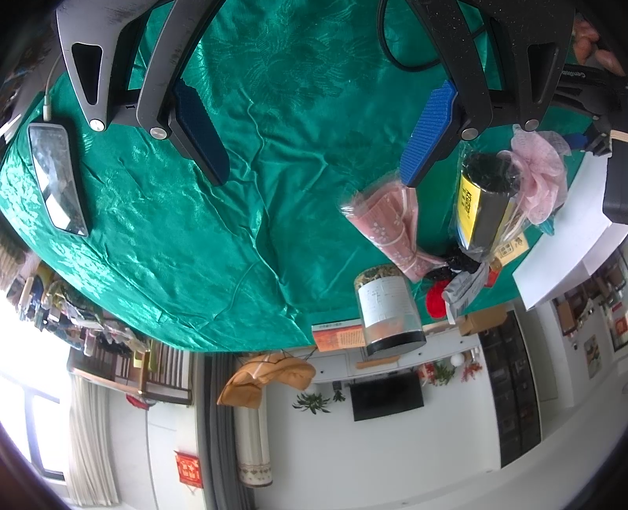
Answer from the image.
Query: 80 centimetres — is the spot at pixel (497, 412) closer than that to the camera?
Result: no
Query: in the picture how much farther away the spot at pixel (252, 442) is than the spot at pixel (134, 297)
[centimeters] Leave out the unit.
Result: 168
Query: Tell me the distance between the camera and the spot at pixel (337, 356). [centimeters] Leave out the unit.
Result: 266
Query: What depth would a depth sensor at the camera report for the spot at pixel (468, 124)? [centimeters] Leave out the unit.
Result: 6
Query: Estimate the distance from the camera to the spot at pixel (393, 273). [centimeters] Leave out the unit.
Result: 32
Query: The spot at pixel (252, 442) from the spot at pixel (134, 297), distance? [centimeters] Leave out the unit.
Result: 268
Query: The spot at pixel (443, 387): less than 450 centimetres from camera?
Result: yes
